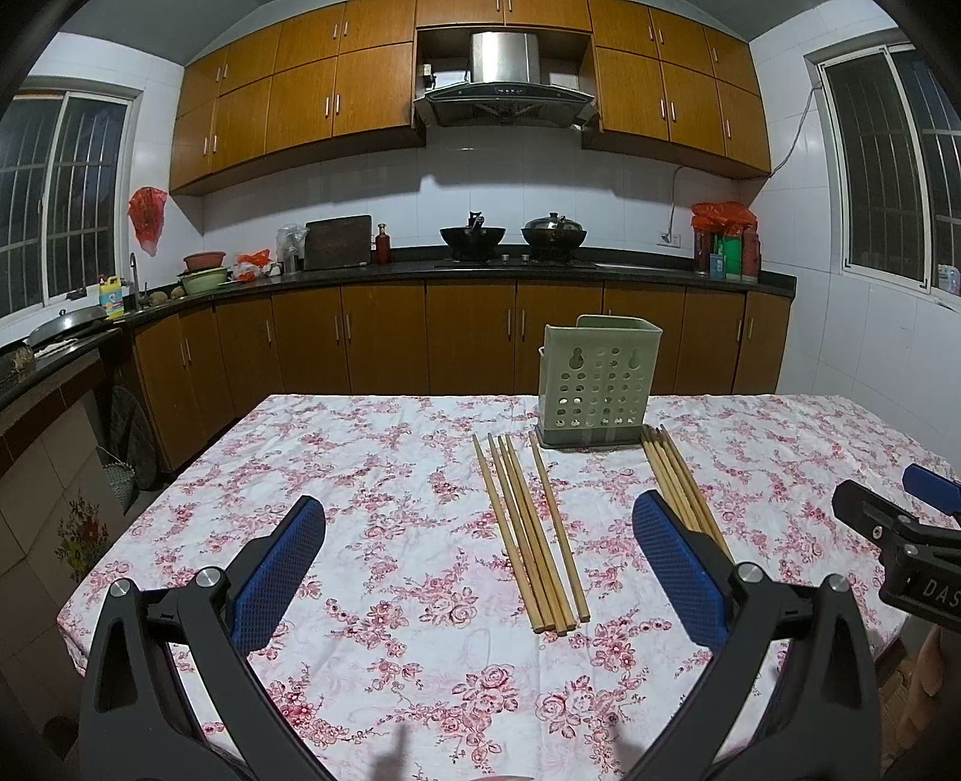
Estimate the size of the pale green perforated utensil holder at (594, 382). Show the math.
Physical size ~ 15.6 cm
Opposite edges: (595, 447), (602, 315)
Size in the image = sqrt((602 - 595)**2 + (447 - 315)**2) = 132 px
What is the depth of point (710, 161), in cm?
150.9
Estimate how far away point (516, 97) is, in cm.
128.7
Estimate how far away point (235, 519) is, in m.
0.276
